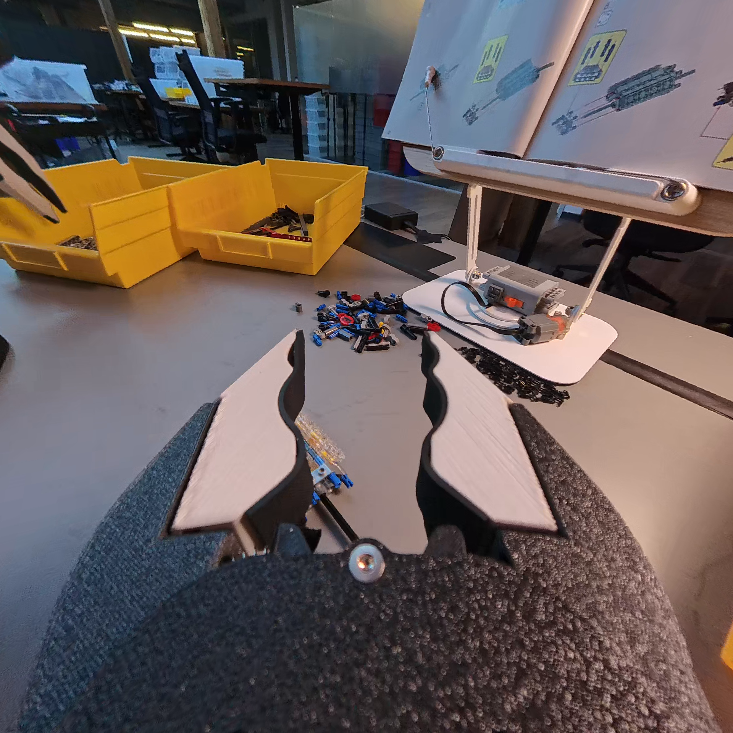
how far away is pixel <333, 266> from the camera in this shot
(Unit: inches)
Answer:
19.1
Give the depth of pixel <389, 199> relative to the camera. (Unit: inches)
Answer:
139.4
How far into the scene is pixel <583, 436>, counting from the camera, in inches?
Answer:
9.9
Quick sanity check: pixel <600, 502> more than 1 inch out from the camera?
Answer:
Yes.
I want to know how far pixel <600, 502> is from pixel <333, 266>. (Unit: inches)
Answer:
18.5
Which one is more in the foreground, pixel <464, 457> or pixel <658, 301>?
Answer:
pixel <464, 457>
